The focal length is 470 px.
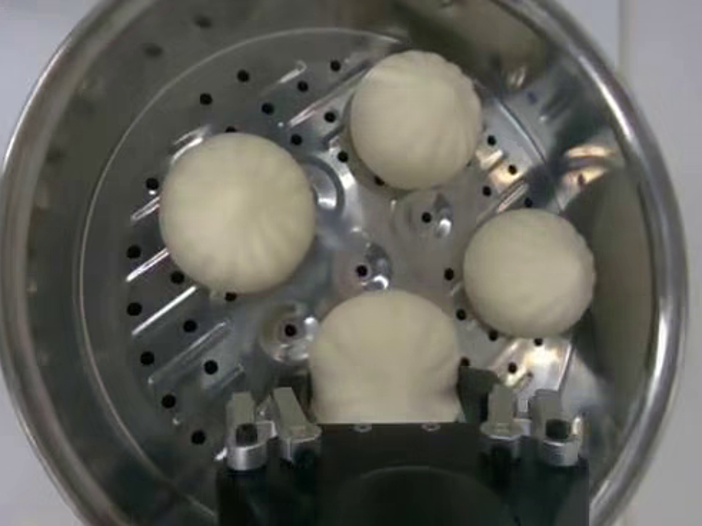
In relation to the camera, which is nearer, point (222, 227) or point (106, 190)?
point (222, 227)

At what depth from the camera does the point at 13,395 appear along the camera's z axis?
15.2cm

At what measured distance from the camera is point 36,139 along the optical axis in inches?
6.66

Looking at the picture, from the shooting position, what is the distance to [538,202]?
0.276 m

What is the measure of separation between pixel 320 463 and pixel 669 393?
16.6 cm

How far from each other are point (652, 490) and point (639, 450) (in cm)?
28.1

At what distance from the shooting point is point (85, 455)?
195 millimetres

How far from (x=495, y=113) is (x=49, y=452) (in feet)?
0.893

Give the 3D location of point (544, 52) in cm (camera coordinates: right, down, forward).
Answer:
(10.1, -11.0, 24.3)

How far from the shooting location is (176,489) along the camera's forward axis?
0.722 feet

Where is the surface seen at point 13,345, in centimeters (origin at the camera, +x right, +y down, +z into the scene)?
(-11.1, 2.7, 15.6)

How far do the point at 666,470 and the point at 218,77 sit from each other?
479 mm

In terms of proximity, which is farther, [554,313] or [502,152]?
[502,152]

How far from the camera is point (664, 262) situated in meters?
0.222

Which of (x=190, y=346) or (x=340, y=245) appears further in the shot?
(x=340, y=245)

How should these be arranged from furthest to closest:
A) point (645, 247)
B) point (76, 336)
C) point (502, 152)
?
point (502, 152)
point (645, 247)
point (76, 336)

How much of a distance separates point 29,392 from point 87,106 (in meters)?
0.114

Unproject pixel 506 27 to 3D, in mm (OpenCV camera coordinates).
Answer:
(81, -122, 244)

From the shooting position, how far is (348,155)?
0.269m

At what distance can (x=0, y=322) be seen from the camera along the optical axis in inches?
6.11

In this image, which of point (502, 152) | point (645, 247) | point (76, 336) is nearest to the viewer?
point (76, 336)

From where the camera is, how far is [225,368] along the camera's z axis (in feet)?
0.776

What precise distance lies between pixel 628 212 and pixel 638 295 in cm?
4.4
